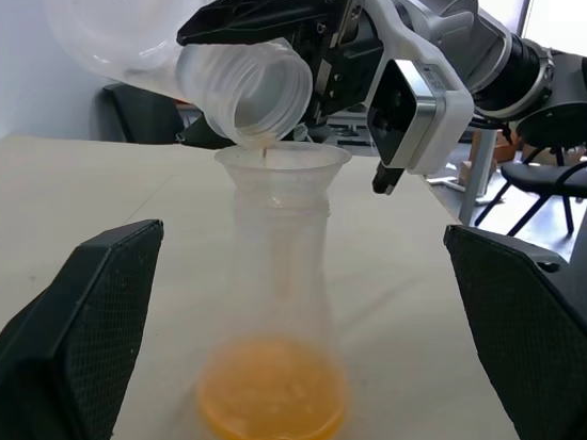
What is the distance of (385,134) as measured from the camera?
194mm

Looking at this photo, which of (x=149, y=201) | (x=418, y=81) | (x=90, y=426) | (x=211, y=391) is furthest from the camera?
(x=149, y=201)

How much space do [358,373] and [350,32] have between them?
0.195 m

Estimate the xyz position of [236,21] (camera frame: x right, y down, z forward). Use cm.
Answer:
(-2.3, -8.2, 16.9)

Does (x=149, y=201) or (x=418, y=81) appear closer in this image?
(x=418, y=81)

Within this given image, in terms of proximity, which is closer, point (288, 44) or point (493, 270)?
point (493, 270)

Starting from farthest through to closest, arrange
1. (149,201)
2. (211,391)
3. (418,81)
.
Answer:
1. (149,201)
2. (211,391)
3. (418,81)

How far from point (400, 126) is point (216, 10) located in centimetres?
9.1

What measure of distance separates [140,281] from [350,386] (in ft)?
0.657

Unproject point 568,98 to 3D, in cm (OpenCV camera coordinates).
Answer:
(20.5, -9.1, 31.7)

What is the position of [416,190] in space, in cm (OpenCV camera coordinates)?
(17.0, -4.1, 58.8)

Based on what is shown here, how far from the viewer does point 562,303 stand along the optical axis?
67 mm

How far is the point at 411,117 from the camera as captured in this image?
0.562 feet

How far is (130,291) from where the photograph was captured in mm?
78

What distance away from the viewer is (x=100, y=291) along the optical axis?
67 mm

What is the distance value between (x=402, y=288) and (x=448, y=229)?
25.9 cm

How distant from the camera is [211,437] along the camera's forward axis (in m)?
0.215

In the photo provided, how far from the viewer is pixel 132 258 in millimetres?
79

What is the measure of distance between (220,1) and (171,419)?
0.208m

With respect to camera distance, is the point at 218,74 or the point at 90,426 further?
the point at 218,74

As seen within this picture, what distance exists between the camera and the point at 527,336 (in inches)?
2.93

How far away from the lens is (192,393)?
0.783 ft

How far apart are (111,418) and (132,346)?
0.50 inches
